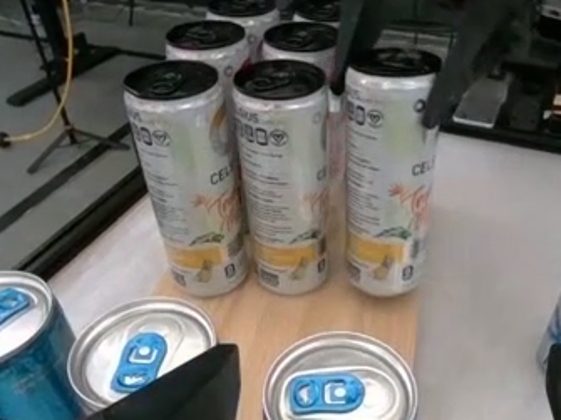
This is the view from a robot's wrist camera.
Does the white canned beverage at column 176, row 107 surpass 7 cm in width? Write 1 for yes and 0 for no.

0

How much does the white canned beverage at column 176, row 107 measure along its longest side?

15.6 cm end to end.

